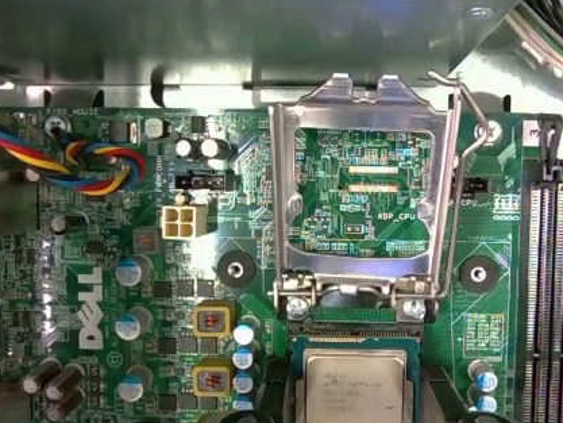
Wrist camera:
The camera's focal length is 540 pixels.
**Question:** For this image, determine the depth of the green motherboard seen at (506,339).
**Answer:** 0.159 meters

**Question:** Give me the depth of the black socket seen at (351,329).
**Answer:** 0.159 meters

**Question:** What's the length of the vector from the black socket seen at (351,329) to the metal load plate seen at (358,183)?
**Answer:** 0.044 meters

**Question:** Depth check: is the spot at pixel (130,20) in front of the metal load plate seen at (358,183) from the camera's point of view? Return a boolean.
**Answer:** True

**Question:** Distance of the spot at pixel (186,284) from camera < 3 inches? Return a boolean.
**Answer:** False

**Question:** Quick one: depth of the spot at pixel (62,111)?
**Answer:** 0.173 meters

